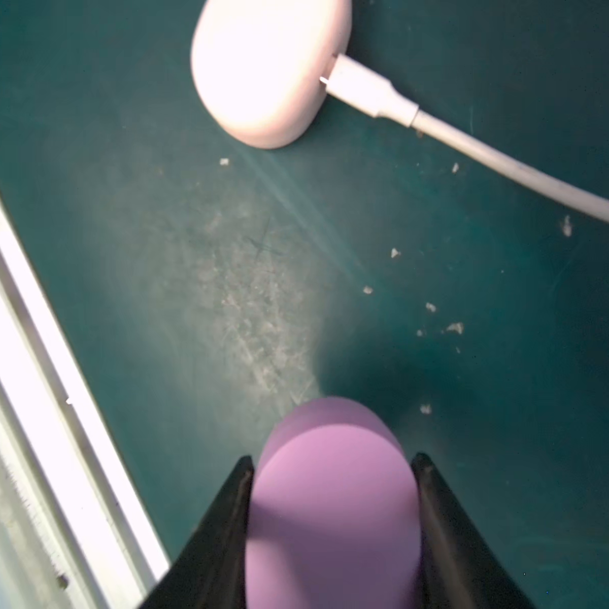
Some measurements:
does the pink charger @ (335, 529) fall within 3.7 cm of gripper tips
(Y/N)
Y
